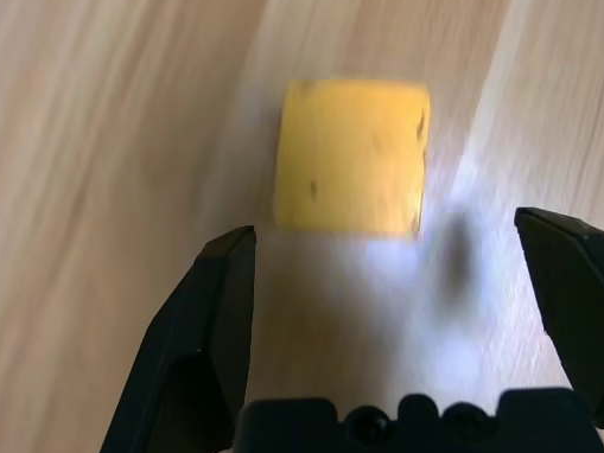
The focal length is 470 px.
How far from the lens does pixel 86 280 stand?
0.545ft

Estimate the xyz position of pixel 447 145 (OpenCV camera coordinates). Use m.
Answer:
(0.051, -0.028, 0.159)

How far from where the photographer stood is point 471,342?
0.524 feet

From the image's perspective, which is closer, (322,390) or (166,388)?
(166,388)

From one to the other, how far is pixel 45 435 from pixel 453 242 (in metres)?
0.16

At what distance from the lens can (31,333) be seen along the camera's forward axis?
16.8 cm

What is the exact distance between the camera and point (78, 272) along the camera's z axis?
166 millimetres

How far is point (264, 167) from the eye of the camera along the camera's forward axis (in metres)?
0.16

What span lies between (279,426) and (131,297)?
117 mm

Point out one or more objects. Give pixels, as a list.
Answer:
- yellow block [353, 171]

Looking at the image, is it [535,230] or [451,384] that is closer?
[535,230]

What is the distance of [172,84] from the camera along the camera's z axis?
0.16m

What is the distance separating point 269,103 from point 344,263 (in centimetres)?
6.1

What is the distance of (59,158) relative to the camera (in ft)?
0.55

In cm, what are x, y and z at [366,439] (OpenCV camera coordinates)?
(0.9, 2.8, 6.2)

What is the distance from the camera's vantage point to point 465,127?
6.24 inches

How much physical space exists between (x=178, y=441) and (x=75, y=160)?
0.12m

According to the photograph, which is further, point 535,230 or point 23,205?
point 23,205
